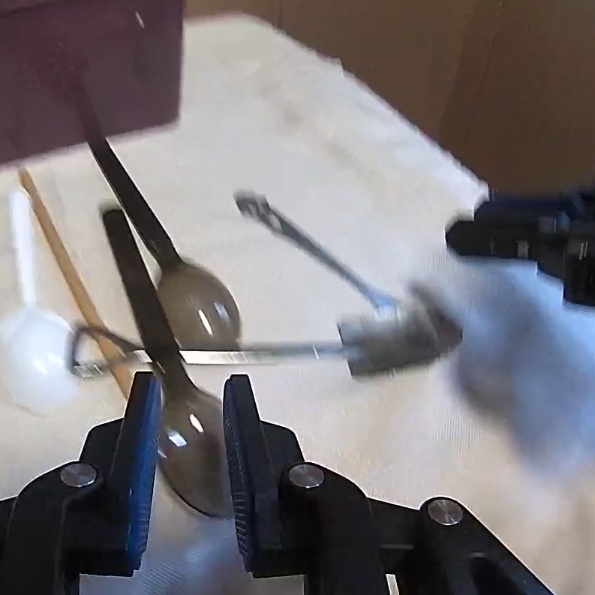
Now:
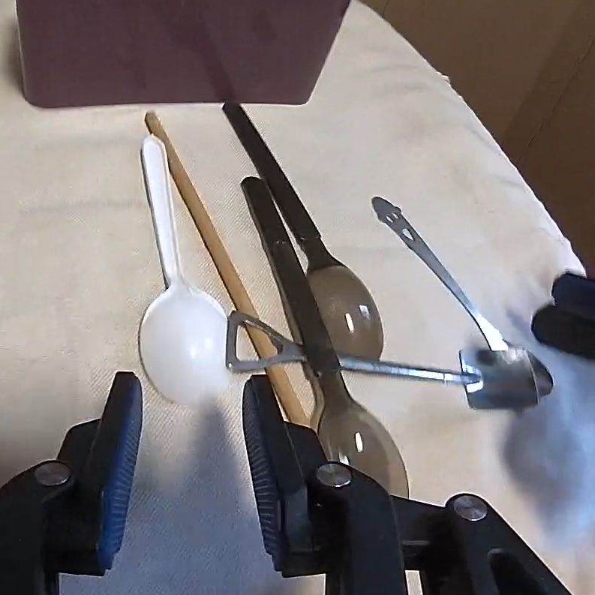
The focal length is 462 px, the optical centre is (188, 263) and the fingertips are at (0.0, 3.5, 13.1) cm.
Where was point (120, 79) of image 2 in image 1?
out of view
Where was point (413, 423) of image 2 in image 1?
[278, 402]
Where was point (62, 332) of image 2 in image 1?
out of view
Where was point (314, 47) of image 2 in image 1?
[163, 70]
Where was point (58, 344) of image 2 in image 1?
out of view
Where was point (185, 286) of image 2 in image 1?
[38, 311]
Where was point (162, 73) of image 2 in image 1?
[31, 131]
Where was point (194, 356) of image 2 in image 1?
[42, 369]
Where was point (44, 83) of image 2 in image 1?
out of view
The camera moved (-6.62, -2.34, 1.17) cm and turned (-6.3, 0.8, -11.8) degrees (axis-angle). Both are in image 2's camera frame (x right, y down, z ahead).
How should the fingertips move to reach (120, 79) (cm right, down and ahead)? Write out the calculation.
Same point in image 1: out of view, so can't triangulate
Depth by eye ≈ 23.2 cm
Right of the camera ≈ -3.6 cm
Down from the camera ≈ -9.9 cm
From the fingertips = (right, down, depth) − fingertips = (-3.6, -9.9, 23.2) − (0.0, 3.5, 13.1) = (-3.6, -13.4, 10.1) cm
Between the fingers? no
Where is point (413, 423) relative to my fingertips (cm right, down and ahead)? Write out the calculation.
Same point in image 1: (278, 402)
Lens distortion: too large to triangulate
Depth by eye ≈ 15.9 cm
Right of the camera ≈ 8.8 cm
Down from the camera ≈ 6.3 cm
From the fingertips = (right, down, depth) − fingertips = (8.8, 6.3, 15.9) − (0.0, 3.5, 13.1) = (8.8, 2.8, 2.8) cm
Between the fingers? no
